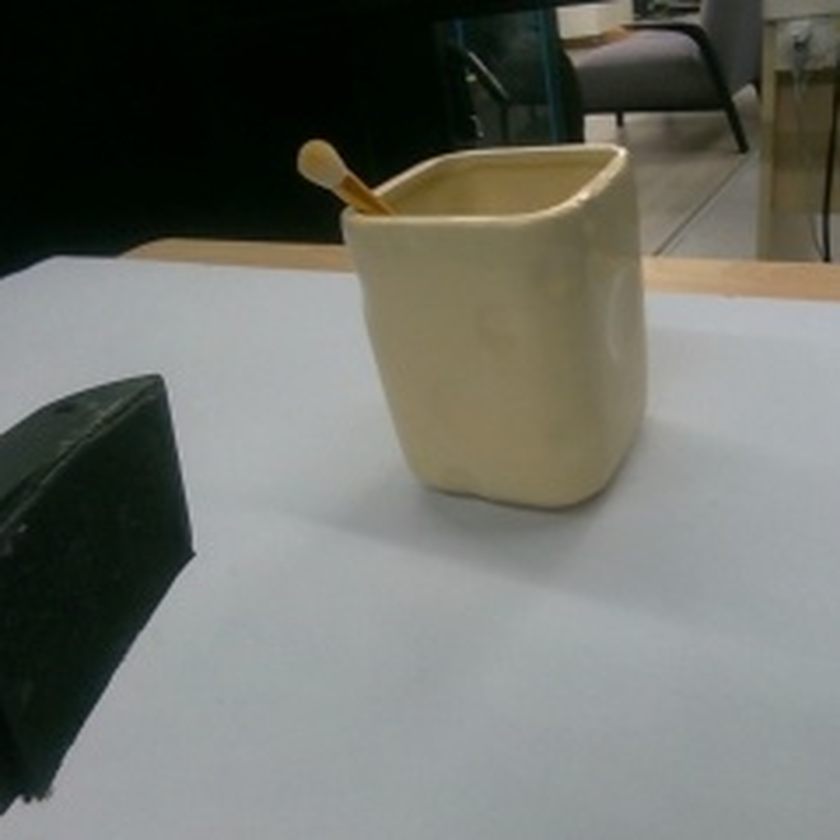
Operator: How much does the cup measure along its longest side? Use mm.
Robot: 136 millimetres.
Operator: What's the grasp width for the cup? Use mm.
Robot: 94 millimetres.
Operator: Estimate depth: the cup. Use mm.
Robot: 234 millimetres.
